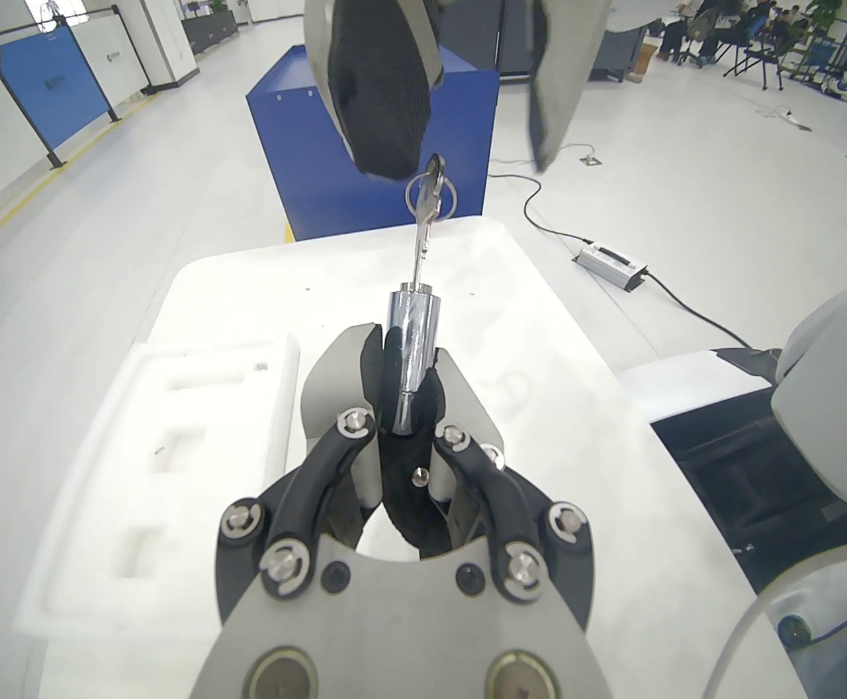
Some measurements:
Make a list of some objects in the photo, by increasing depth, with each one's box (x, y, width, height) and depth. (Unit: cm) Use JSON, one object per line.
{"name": "white foam tray", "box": [16, 336, 283, 305], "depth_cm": 24.7}
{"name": "blue partition panel", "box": [247, 46, 252, 194], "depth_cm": 59.4}
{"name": "silver power adapter", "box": [574, 242, 73, 50], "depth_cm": 129.7}

